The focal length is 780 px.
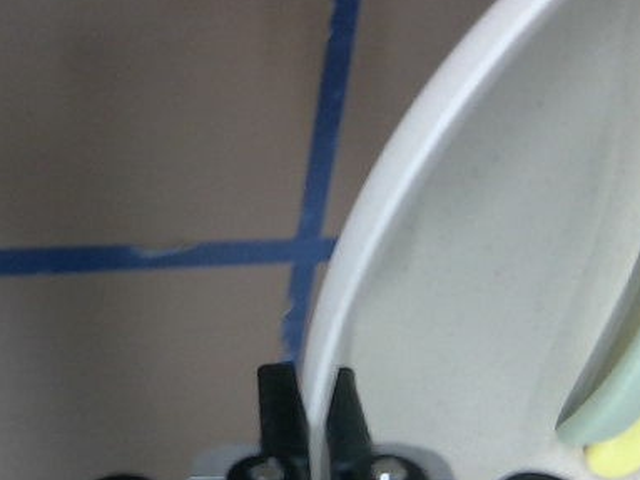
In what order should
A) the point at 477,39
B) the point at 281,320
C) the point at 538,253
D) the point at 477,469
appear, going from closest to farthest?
the point at 477,39
the point at 538,253
the point at 477,469
the point at 281,320

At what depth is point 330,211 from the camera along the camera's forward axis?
28.7 centimetres

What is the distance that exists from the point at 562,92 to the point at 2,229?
18.0 cm

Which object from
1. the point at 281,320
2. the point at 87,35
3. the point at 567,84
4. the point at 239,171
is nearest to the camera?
the point at 567,84

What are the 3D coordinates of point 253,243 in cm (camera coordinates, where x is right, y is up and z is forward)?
(-2.4, -0.1, 28.2)

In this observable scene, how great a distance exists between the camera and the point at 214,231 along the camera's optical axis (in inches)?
10.81

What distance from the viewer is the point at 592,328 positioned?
19.2cm

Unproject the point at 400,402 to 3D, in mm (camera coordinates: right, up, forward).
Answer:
(17, -35, 171)

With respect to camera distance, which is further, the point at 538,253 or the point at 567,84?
the point at 538,253

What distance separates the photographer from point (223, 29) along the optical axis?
0.805ft

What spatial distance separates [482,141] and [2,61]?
0.152 m

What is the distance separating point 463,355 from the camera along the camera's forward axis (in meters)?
0.174

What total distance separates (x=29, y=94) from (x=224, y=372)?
5.07 inches

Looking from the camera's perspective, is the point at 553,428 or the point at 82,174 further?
the point at 82,174

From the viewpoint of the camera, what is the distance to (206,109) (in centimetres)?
25.5

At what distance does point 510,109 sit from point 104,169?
0.490ft

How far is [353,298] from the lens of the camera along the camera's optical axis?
0.127 metres

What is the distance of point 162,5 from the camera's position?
0.236m

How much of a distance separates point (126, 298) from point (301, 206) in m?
0.071

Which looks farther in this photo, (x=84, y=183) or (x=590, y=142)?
(x=84, y=183)

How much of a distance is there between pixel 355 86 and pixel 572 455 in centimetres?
13.4

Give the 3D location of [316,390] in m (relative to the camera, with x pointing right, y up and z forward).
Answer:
(-0.001, -0.026, 0.136)

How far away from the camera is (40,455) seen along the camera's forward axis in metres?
0.290
